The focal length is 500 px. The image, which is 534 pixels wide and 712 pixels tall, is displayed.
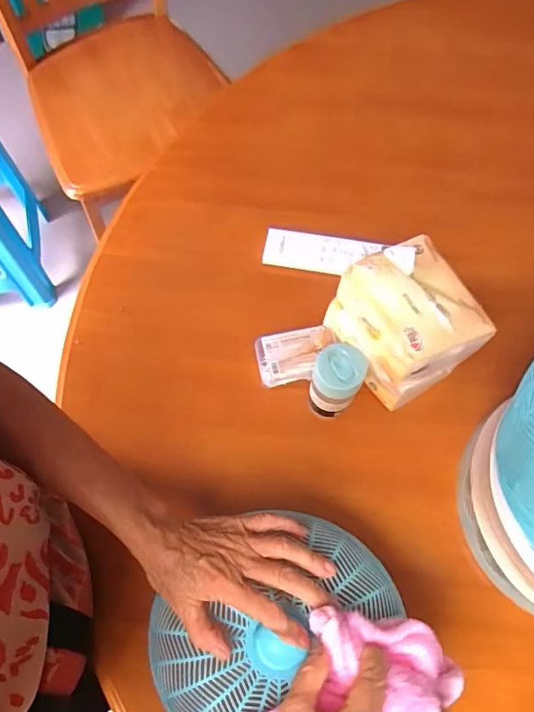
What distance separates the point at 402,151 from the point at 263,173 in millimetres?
169

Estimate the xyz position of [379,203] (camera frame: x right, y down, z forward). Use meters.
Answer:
(0.130, -0.168, 0.683)

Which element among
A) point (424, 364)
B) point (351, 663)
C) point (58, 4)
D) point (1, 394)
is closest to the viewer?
point (351, 663)

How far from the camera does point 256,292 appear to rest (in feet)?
2.051

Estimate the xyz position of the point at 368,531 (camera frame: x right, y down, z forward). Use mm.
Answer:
(104, 183, 496)

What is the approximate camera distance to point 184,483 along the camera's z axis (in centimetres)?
51.3

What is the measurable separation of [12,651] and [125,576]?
19.7 centimetres

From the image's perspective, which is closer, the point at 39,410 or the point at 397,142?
the point at 39,410

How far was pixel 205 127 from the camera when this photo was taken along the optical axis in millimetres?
742

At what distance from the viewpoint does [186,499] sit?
0.504 metres

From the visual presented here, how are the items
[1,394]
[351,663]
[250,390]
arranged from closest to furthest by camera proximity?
1. [351,663]
2. [1,394]
3. [250,390]

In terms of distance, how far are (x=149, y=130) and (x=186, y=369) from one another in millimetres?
757

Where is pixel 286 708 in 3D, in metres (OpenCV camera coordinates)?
(0.014, 0.235, 0.290)

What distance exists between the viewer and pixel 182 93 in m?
1.250

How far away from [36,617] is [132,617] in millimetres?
163

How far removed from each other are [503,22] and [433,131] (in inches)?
8.61

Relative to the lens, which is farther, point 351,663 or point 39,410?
point 39,410

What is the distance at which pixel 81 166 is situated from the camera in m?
1.109

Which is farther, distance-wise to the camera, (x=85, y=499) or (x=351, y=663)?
(x=85, y=499)

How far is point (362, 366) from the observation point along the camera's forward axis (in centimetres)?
48.6

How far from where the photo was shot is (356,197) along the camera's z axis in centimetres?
68.9

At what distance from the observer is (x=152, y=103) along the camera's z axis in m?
1.224

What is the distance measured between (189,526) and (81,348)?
28.7cm
